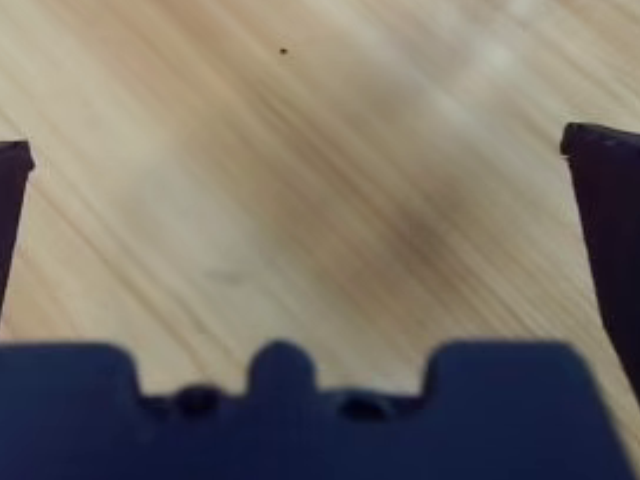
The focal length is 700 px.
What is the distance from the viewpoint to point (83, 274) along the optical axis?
0.845 feet

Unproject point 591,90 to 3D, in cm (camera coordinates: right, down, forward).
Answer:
(10.2, -5.6, 26.5)

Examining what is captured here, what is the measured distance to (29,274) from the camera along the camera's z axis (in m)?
0.258

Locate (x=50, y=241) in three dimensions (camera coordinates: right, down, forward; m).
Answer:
(-0.102, 0.001, 0.260)

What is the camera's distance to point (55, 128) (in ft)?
0.877

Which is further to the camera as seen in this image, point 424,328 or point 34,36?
point 34,36

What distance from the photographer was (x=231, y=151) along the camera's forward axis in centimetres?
26.4

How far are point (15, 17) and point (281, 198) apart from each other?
5.34 inches

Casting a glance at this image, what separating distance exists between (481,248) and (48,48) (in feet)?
0.614

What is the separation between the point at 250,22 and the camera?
0.895 feet

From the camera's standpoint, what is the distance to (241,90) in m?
0.268

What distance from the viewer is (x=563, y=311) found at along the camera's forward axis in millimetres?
252

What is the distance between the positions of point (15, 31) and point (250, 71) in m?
0.100

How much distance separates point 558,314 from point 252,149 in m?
0.125

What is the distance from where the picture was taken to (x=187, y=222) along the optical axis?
0.260m

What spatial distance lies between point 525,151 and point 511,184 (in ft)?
0.045

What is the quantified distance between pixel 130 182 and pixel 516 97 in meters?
0.150

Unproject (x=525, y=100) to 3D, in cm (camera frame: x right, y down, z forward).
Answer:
(7.8, -5.3, 26.5)

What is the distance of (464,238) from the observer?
0.257 m
